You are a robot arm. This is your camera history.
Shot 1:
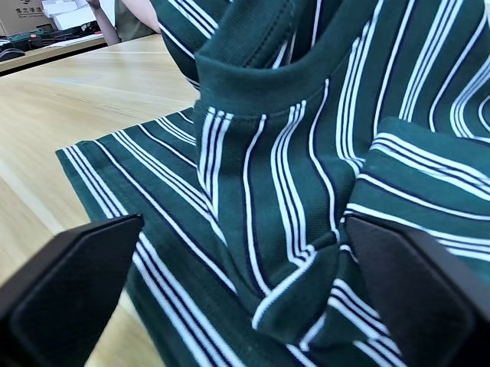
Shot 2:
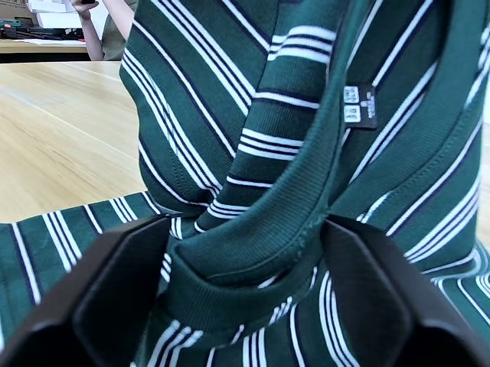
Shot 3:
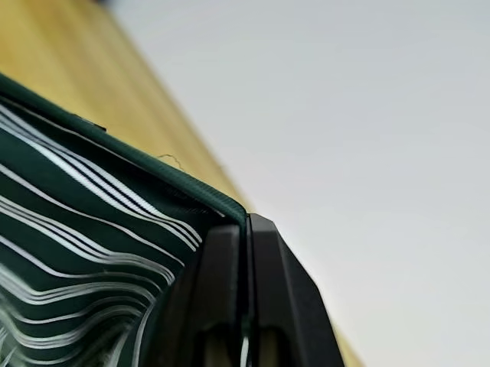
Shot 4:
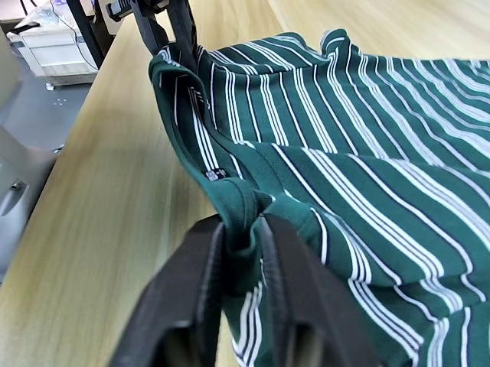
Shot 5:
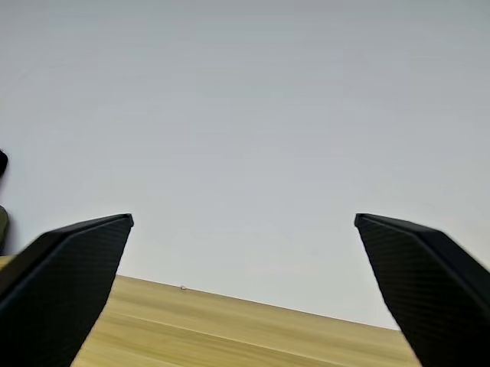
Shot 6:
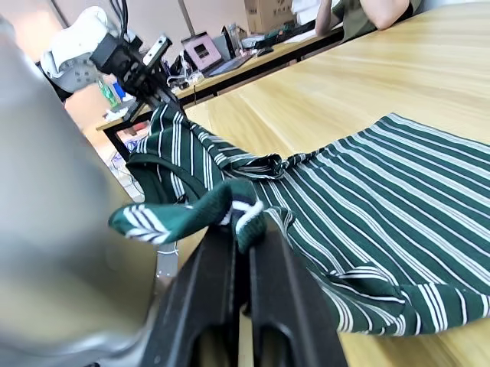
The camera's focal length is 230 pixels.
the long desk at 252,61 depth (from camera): 129.3 cm
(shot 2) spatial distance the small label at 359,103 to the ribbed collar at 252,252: 7.6 cm
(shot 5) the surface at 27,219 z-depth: 86.9 cm
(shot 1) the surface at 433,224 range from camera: 9.5 cm
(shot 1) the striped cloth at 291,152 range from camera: 13.3 cm
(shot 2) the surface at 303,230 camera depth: 8.5 cm
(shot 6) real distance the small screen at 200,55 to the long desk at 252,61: 33.5 cm
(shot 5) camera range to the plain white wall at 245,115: 73.0 cm
